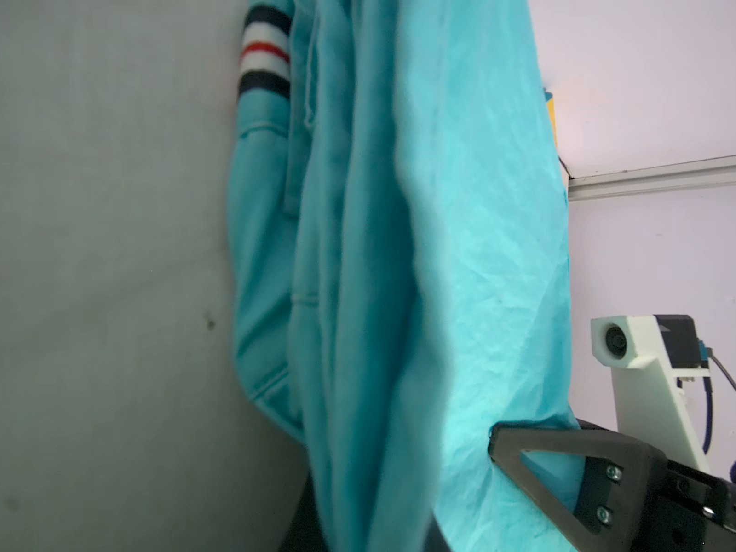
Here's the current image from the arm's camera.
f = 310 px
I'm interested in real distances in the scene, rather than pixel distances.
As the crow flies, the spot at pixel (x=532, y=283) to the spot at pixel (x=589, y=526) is 13.0 centimeters.
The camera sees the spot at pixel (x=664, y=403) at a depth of 18.8 centimeters.
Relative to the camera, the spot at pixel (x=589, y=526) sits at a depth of 16.5 centimeters.
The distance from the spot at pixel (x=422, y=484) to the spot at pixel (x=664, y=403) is 21.1 centimeters.
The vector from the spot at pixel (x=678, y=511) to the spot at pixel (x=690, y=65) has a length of 27.9 centimeters.
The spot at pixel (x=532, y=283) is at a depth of 14.7 centimeters.
